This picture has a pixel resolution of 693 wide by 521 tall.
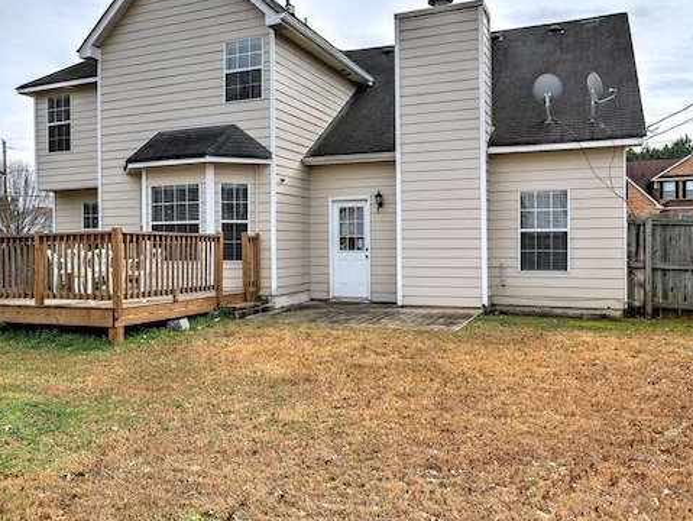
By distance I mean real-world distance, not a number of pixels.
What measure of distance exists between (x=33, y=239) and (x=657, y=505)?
8.59 metres

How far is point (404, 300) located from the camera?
1159 cm

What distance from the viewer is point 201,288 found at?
33.6ft

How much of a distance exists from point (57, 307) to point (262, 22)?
21.6 ft

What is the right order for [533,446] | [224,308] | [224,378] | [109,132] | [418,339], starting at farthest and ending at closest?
[109,132] > [224,308] > [418,339] > [224,378] > [533,446]

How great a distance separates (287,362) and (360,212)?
5934 millimetres

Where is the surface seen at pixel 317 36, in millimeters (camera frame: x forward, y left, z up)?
(12232, 608, 4637)

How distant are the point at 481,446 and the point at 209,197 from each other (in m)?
8.13

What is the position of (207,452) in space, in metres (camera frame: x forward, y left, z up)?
(4.36, 1.03, -1.41)

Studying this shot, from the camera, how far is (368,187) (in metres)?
12.4

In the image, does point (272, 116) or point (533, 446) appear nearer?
point (533, 446)

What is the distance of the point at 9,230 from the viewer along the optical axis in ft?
106

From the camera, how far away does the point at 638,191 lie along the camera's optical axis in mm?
37830

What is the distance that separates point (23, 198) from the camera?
3827cm

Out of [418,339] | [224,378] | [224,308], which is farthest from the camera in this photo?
[224,308]

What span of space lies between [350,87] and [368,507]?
501 inches

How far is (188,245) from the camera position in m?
9.87

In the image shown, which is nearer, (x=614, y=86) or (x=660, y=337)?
(x=660, y=337)

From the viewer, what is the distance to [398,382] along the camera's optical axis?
625 cm

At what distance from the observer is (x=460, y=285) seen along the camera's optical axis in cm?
1126

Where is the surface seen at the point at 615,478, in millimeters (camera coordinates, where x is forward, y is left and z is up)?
(3956, -1716, -1392)

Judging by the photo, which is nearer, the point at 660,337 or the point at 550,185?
the point at 660,337

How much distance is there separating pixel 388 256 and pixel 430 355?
503 cm
